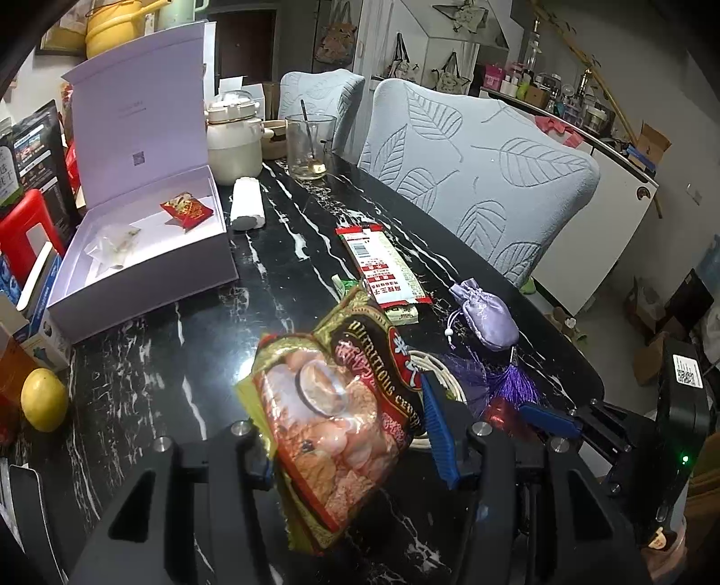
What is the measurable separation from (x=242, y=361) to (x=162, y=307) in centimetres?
11.7

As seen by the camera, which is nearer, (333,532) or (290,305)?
(333,532)

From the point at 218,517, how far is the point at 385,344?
3.02 inches

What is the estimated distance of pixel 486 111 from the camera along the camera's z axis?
36.1 centimetres

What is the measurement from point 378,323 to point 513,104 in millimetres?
1778

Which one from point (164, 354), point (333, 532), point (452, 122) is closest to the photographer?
point (333, 532)

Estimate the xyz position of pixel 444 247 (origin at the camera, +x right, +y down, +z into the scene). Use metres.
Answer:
(0.114, -0.075, 0.347)

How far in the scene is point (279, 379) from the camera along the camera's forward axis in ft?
0.254

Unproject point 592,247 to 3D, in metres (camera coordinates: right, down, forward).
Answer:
(1.259, -0.304, 1.059)

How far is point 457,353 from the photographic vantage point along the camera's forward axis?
0.236 meters

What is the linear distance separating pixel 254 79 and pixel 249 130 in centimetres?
369.3

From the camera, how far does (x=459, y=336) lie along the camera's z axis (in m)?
0.248

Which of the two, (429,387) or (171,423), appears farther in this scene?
(171,423)

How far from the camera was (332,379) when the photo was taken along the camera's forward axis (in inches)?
3.12

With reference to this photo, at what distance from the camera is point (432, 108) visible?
407mm

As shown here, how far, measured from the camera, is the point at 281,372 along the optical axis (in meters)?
0.078

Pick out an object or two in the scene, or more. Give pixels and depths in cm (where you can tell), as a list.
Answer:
- lemon (43, 398)
- white roll (246, 202): 33.4 cm
- cream pot (234, 149): 35.2 cm
- small red packet (186, 209): 30.4 cm
- open lilac box (134, 251): 27.3 cm
- spoon (311, 144): 38.8 cm

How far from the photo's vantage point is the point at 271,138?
18.14 inches
